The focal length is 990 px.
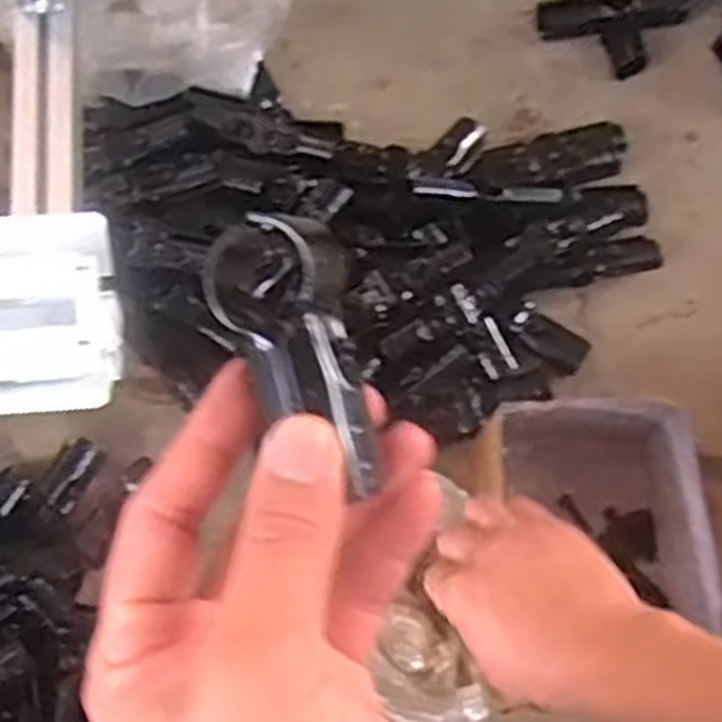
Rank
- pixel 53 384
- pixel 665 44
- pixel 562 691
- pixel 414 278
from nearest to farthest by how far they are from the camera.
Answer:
1. pixel 562 691
2. pixel 53 384
3. pixel 414 278
4. pixel 665 44

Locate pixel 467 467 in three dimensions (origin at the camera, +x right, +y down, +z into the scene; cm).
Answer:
(7.9, 8.0, 74.6)

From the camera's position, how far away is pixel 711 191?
34.52 inches

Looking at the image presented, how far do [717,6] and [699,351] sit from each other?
35.2 cm

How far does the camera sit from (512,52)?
0.938 meters

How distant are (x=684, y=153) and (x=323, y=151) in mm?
325

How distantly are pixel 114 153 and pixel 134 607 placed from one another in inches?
24.89

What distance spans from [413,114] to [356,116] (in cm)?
5.2

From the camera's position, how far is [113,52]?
82.5 cm

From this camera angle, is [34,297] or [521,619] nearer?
[521,619]

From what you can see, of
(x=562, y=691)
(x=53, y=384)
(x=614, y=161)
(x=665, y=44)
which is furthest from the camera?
(x=665, y=44)

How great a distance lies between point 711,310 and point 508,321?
18.0 cm

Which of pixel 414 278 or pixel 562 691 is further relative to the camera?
pixel 414 278

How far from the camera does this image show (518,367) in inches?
30.80

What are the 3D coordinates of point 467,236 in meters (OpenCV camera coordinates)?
(0.083, -0.098, 0.785)

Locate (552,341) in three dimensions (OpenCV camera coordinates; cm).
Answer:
(15.0, -1.5, 78.8)

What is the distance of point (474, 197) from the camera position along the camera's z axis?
77.3 centimetres

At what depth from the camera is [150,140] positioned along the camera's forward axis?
83.3 centimetres

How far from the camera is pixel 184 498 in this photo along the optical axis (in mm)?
270

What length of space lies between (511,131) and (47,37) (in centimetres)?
40.2

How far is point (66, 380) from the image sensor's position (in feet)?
1.832

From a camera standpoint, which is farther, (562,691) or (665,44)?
(665,44)

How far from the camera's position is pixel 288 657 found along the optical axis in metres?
0.227
